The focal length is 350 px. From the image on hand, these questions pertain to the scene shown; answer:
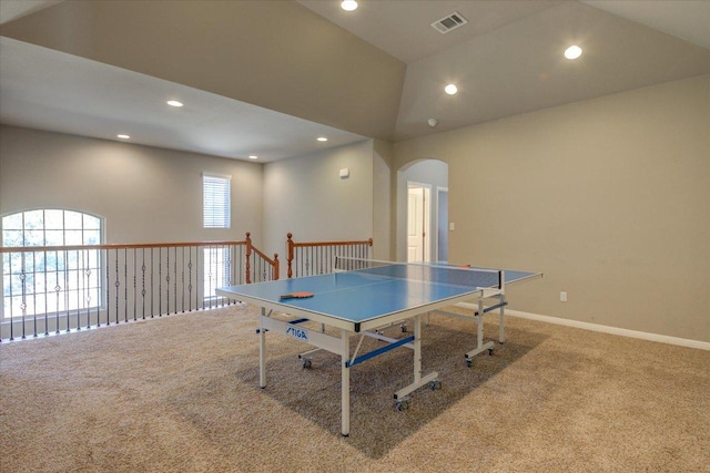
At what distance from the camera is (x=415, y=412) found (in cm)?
234

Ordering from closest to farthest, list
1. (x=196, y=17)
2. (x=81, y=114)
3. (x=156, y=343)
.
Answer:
(x=196, y=17) → (x=156, y=343) → (x=81, y=114)

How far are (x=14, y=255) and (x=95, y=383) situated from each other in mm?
4275

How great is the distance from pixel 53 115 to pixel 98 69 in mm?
2002

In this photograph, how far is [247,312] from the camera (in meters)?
4.89

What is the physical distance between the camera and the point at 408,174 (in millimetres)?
6855

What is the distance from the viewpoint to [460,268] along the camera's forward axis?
11.7 feet

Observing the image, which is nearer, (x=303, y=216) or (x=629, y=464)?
(x=629, y=464)

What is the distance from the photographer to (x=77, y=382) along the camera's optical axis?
2.75 meters

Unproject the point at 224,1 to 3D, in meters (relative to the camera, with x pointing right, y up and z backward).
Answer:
(-1.14, 2.05, -3.03)

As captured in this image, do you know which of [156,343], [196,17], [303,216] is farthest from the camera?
[303,216]

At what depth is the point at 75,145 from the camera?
5594 millimetres

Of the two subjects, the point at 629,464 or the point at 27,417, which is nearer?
the point at 629,464

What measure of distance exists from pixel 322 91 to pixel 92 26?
2.35 metres

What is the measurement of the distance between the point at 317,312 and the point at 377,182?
174 inches

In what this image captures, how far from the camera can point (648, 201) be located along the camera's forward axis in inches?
150

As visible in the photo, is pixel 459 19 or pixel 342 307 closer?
pixel 342 307

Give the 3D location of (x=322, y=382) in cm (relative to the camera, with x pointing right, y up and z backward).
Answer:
(-26, -117, -279)

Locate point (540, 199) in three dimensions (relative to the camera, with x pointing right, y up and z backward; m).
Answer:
(2.45, 0.48, -4.59)

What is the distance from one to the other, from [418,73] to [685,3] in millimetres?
2625

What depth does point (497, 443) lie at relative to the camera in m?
2.00

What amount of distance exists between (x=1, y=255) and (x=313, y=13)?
5716 mm

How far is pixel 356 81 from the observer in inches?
176
